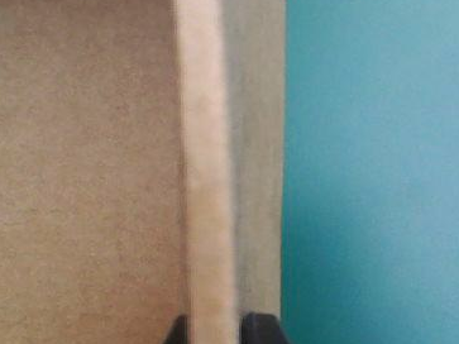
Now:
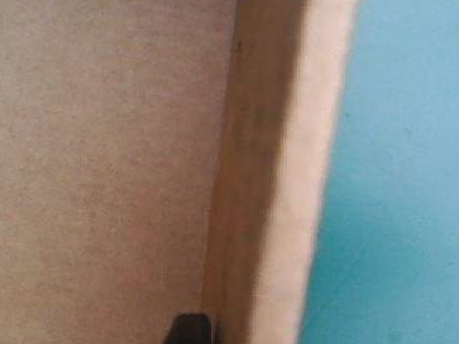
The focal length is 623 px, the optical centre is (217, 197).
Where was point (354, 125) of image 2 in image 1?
[363, 238]
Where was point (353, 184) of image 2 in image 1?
[363, 266]
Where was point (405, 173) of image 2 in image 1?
[389, 262]
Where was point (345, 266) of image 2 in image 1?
[359, 308]
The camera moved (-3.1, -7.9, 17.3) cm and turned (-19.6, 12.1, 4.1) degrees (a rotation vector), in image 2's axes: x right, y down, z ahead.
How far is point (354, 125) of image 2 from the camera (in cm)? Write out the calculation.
In image 1: (363, 238)
Lens distortion: small
Corrected for the turn = (363, 238) rotated by (19.6, -12.1, -4.1) degrees = (225, 15)
Parallax in x = 225 - 354 = -129 px
Pixels from centre = 225 - 217 = 8 px
Depth = (focal length × move right - pixels from centre × move ahead) / parallax = (623 × (-3.1) - 8 × 17.3) / (-129) = (-1931.3 - 138.4) / (-129) = -2069.7 / (-129) = 16.0 cm
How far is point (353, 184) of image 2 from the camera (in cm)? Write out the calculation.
In image 1: (363, 266)
Lens distortion: small
Corrected for the turn = (363, 266) rotated by (19.6, -12.1, -4.1) degrees = (226, 44)
Parallax in y = 44 - 184 = -140 px
Pixels from centre = 44 - 197 = -153 px
Depth = (focal length × move down - pixels from centre × move ahead) / parallax = (623 × (-7.9) - (-153) × 17.3) / (-140) = (-4921.7 - (-2646.9)) / (-140) = -2274.8 / (-140) = 16.2 cm
